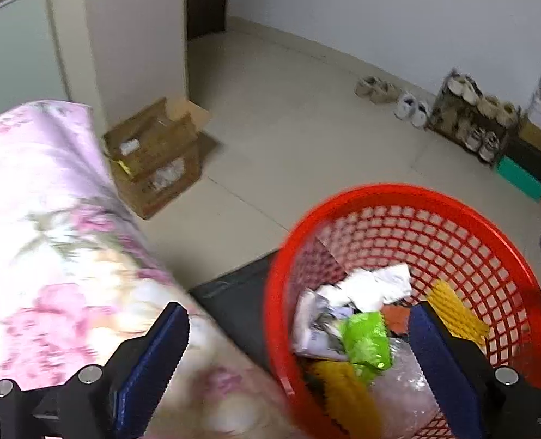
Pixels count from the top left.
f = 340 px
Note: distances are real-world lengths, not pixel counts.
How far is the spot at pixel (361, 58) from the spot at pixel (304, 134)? Looks like 0.78 m.
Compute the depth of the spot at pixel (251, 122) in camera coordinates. 1.39 m.
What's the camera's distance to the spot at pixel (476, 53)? 1.28 m.
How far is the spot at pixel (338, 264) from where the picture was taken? 0.28 m.
